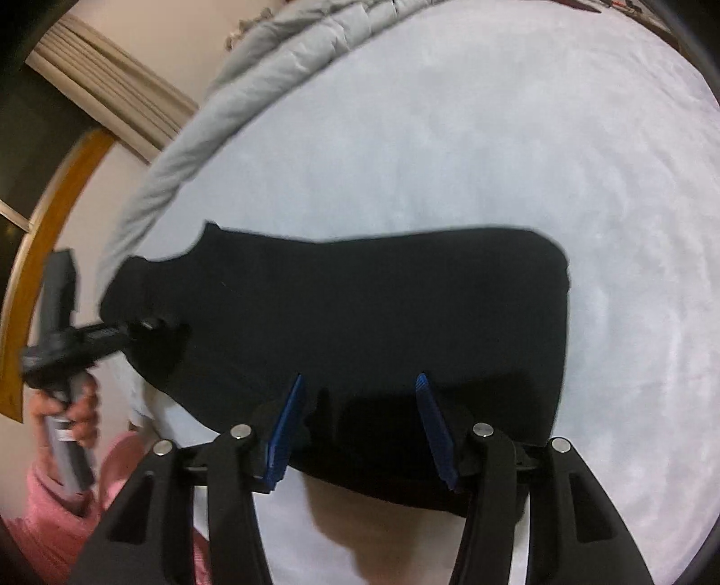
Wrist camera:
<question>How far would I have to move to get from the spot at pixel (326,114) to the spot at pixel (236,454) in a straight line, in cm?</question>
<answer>About 50.3 centimetres</answer>
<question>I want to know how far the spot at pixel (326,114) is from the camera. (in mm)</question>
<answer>About 400 millimetres</answer>
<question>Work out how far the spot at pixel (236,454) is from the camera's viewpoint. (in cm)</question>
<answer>About 6.5 centimetres</answer>
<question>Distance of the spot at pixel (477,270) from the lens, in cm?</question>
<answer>About 16.2 centimetres</answer>
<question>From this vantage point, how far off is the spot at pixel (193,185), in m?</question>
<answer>About 0.568 metres</answer>
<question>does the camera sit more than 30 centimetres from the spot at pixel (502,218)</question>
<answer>No</answer>
